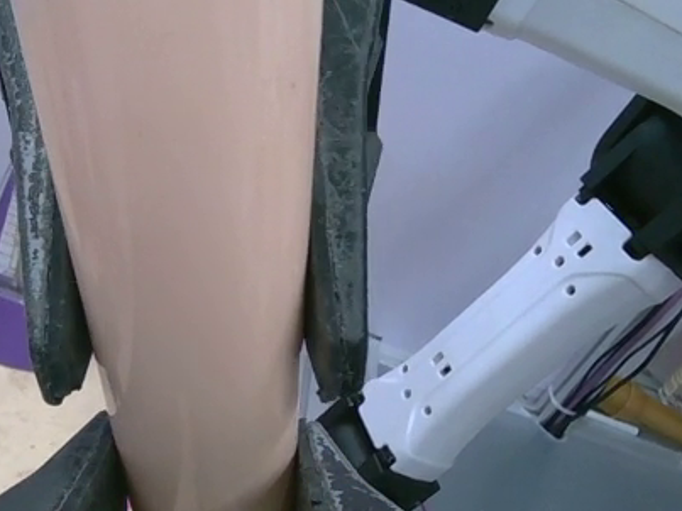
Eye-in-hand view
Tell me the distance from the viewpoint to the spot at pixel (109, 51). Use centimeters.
Looks like 7.0 centimeters.
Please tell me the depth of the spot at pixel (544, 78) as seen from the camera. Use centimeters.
That's 65.6 centimeters.
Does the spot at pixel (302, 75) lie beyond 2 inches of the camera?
yes
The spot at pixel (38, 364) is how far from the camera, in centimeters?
Roughly 10.1 centimeters.
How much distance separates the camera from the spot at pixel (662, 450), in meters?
That's 0.868 meters.
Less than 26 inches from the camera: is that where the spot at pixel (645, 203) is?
yes
